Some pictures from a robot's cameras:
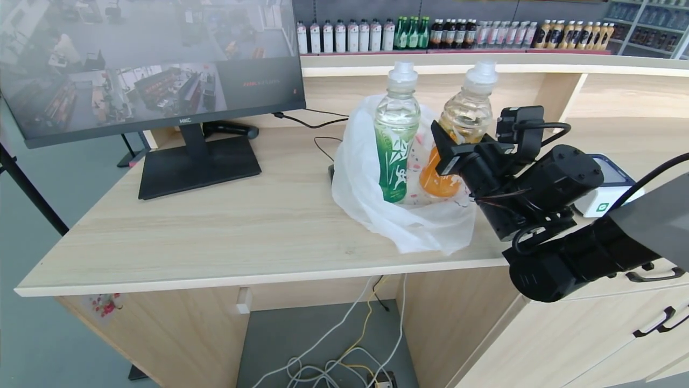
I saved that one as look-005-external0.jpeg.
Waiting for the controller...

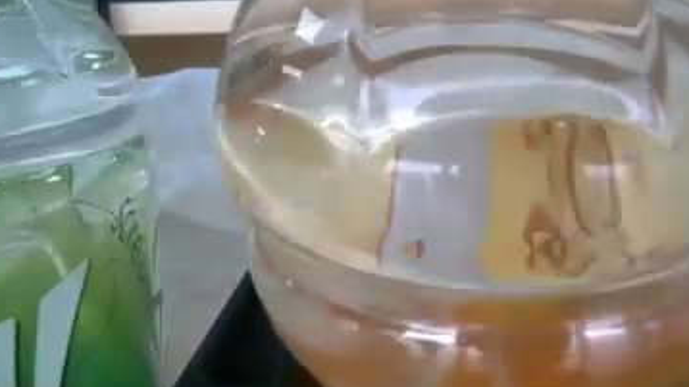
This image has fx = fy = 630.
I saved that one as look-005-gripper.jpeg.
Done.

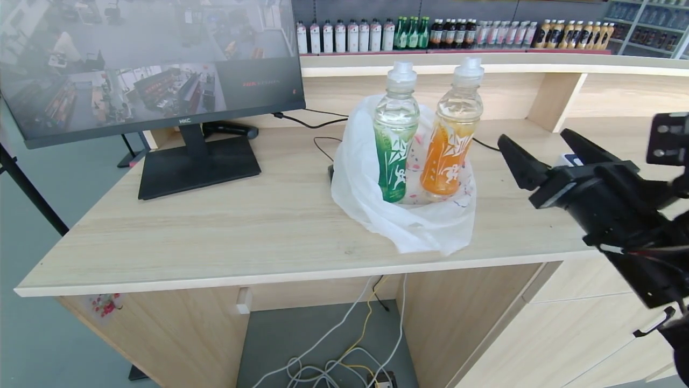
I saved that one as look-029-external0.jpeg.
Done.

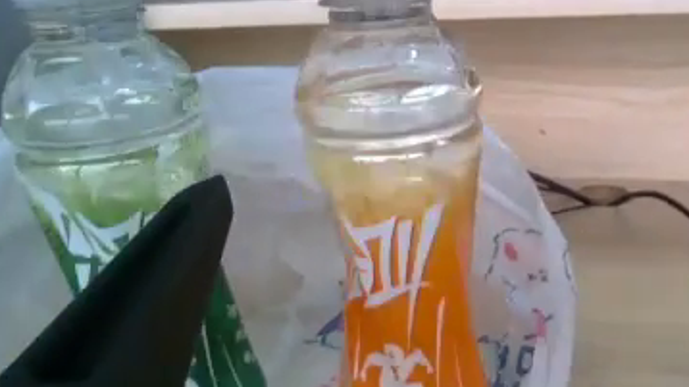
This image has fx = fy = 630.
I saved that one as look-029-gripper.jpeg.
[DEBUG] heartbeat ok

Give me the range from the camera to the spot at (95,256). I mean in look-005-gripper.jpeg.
5.0 inches
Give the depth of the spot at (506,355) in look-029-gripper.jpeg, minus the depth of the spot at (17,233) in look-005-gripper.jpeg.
7.8 inches
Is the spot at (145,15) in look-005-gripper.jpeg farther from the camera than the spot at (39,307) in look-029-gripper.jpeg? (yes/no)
Yes
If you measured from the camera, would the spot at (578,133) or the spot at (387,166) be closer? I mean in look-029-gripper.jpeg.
The spot at (387,166)
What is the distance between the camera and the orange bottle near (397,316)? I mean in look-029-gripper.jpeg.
8.8 inches
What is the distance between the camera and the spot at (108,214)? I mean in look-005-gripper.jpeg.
5.1 inches
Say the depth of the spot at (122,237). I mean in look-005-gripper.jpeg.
5.3 inches
